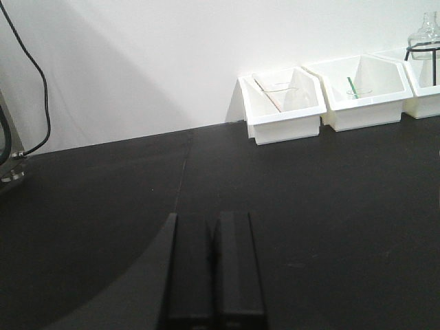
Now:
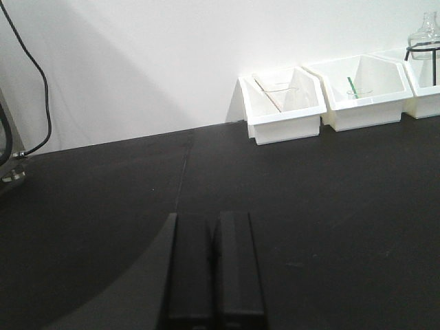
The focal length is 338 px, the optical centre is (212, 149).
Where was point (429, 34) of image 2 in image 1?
[429, 34]
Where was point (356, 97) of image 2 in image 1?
[356, 97]
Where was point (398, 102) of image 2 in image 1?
[398, 102]
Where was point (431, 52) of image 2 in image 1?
[431, 52]
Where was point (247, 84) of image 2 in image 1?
[246, 84]
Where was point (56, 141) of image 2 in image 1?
[55, 142]
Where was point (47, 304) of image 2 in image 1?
[46, 304]
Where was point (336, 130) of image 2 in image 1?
[336, 130]
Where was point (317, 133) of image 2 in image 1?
[316, 133]
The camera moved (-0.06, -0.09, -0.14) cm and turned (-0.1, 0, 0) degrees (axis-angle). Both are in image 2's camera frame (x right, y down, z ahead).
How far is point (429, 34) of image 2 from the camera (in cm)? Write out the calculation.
Match in image 1: (429, 34)
Lens distortion: small
Corrected for the turn = (429, 34) rotated by (0.1, 0, 0) degrees = (429, 33)
Disparity in y = 33 − 34 = -1 px, too small to triangulate
Depth ≈ 68.6 cm
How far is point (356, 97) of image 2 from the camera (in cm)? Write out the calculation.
Match in image 1: (356, 97)
Lens distortion: small
Corrected for the turn = (356, 97) rotated by (0.1, 0, 0) degrees = (356, 96)
Disparity in y = 96 − 97 = -1 px, too small to triangulate
Depth ≈ 83.7 cm
